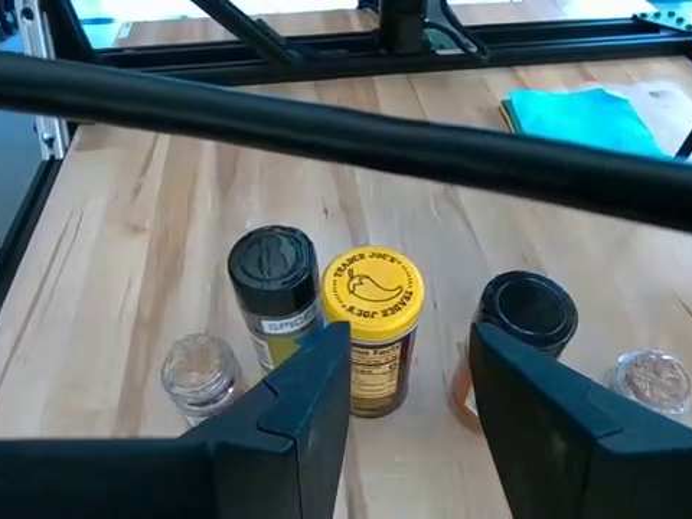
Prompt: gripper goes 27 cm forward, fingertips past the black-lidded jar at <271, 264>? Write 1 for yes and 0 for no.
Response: 1

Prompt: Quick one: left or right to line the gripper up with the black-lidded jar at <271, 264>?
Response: left

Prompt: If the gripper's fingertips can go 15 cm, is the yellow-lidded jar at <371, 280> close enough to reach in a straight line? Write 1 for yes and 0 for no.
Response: 1

